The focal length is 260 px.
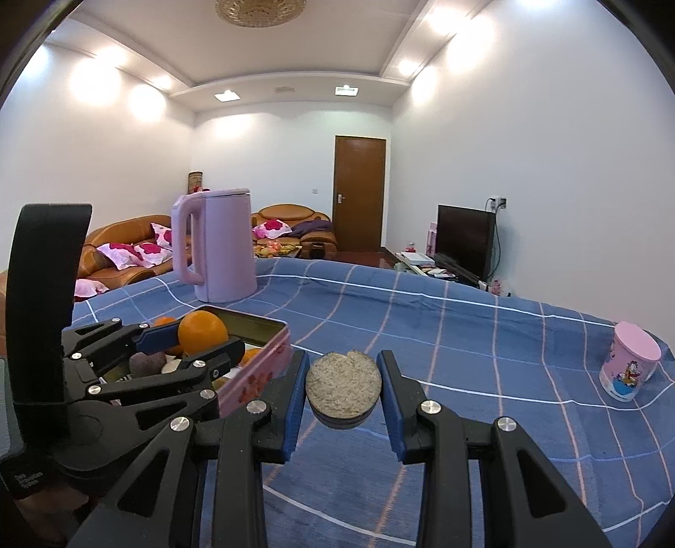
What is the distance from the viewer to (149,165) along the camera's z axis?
2.587 metres

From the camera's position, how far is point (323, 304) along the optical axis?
1.508 ft

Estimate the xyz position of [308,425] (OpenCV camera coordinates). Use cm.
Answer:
(-2.9, 12.4, 21.2)

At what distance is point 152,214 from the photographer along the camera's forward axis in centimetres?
284.1

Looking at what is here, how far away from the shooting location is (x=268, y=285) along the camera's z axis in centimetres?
54.1

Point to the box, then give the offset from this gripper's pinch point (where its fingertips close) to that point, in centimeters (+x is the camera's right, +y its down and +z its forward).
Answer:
[261,366], offset (-7.7, 3.7, 10.5)

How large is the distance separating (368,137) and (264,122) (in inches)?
72.41

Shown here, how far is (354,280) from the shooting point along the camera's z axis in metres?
0.469

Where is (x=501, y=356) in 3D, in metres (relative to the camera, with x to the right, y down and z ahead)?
(0.234, 0.097, 0.314)

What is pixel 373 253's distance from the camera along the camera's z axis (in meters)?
4.423

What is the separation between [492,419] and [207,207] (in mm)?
525

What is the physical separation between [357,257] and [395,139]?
6.910 feet

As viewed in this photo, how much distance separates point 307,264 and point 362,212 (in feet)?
13.289

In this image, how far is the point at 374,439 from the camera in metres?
0.199

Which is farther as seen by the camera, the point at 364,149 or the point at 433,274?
the point at 364,149

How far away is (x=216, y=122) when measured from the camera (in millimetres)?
3534

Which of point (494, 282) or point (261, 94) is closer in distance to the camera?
point (494, 282)

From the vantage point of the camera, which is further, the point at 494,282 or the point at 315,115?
the point at 315,115
